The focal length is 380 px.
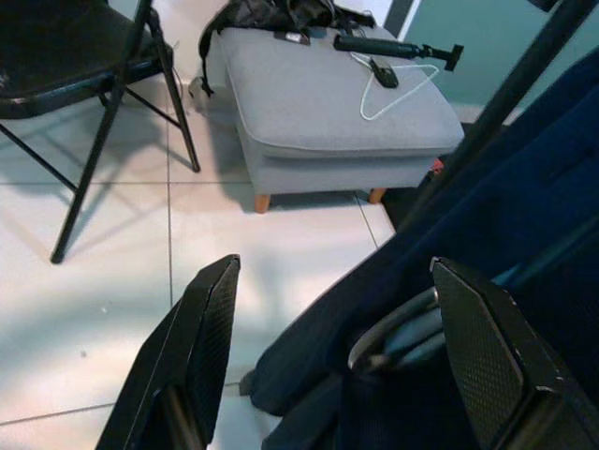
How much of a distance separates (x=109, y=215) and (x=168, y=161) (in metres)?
0.21

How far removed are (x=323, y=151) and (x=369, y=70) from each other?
0.883ft

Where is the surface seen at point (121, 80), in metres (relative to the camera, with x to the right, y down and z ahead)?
(-0.315, -0.251, 0.674)

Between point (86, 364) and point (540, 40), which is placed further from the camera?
point (86, 364)

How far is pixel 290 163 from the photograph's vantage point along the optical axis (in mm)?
788

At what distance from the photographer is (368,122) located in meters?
0.77

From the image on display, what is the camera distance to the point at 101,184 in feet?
3.01

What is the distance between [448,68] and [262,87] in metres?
0.55

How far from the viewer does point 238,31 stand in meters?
0.86

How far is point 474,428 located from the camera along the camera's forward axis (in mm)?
84

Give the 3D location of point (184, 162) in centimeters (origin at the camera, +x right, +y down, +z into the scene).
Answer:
(-30.2, -15.6, 101.1)

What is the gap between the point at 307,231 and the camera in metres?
0.97

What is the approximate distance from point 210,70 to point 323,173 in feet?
1.41

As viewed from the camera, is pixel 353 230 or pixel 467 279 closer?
pixel 467 279

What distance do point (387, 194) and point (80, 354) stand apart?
0.84 meters

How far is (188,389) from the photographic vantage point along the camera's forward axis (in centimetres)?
6.7

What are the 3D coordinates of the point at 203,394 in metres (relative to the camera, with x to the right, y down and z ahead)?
(-0.019, 0.034, 0.075)

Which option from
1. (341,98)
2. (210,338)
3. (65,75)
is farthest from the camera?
(341,98)

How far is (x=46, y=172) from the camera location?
91.2 cm

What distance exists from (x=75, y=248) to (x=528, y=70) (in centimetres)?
86.5

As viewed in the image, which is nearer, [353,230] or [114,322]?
[114,322]

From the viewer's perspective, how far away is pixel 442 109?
0.86 meters

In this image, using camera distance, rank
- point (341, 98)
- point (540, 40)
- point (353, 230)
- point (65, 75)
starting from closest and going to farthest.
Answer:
point (540, 40)
point (65, 75)
point (341, 98)
point (353, 230)
